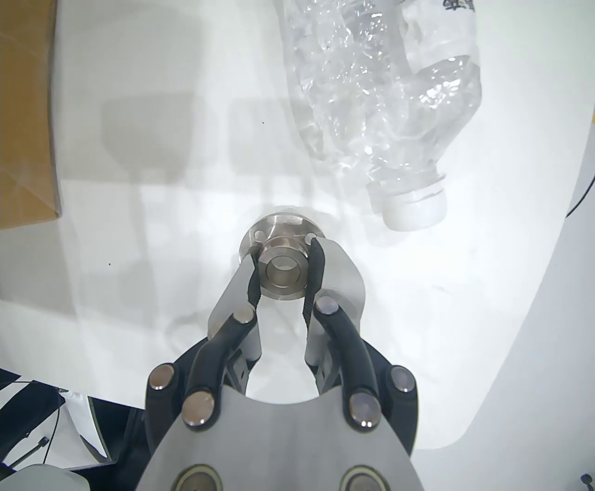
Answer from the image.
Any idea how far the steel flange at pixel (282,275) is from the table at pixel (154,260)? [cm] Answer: ~11.2cm
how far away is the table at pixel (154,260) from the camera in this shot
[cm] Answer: ~17.4cm
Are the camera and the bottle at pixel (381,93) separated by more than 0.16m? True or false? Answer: false
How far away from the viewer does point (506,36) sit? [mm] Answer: ~115mm
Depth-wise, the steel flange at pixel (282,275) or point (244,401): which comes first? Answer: point (244,401)
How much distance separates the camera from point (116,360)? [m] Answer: ~0.207m
